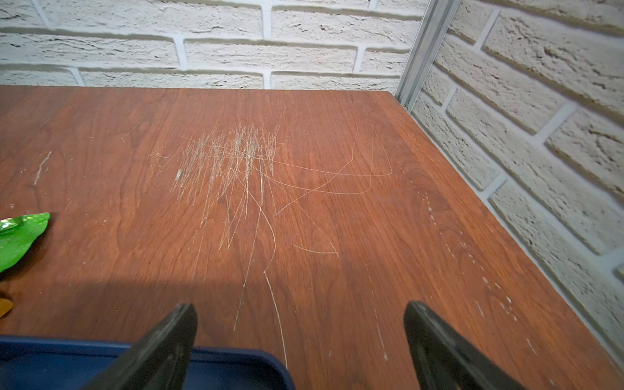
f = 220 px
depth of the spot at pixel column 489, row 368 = 2.5 inches
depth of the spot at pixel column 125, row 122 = 11.5 inches
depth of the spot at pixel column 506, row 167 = 10.7 inches
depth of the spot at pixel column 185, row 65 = 14.1 inches
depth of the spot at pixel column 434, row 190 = 10.3 inches
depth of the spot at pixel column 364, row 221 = 8.7 inches
